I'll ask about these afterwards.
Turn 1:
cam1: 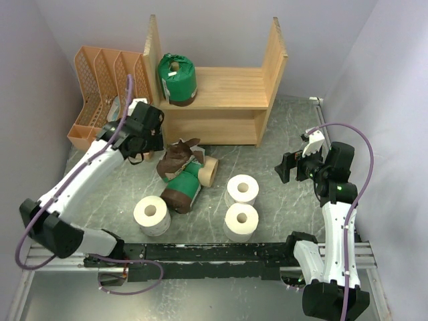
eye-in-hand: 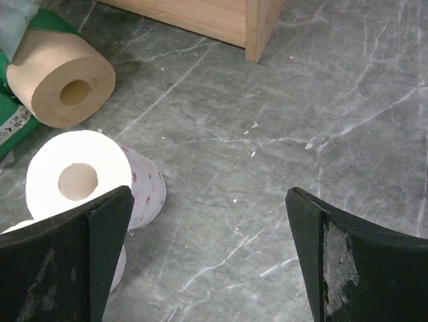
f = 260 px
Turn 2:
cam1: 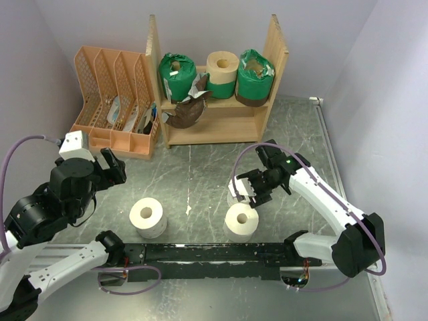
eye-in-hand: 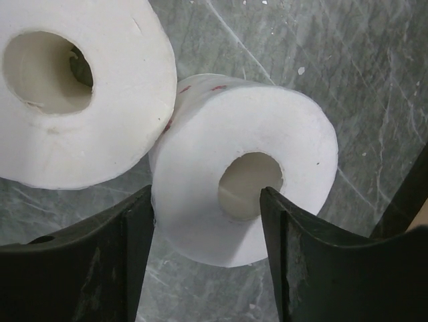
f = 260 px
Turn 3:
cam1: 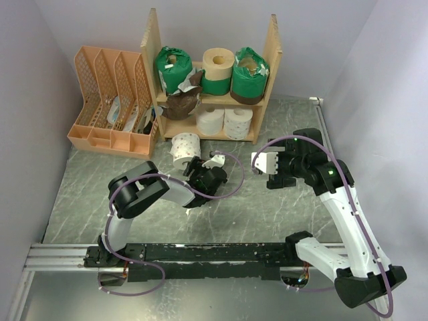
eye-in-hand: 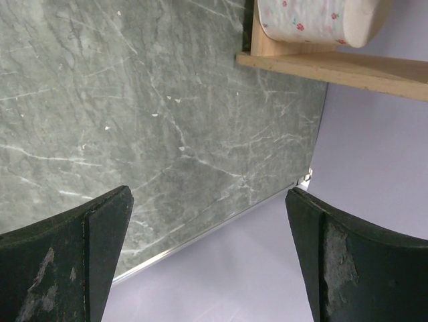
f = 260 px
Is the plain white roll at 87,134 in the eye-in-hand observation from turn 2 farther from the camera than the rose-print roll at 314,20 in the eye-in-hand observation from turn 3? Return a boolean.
False
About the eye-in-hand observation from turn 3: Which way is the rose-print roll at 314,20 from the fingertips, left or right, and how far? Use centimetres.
Right by 10.3 centimeters.
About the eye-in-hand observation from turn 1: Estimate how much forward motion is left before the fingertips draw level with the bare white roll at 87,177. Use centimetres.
6.6 centimeters.
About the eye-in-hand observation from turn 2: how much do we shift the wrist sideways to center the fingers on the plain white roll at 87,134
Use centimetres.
Left by 6.0 centimeters.
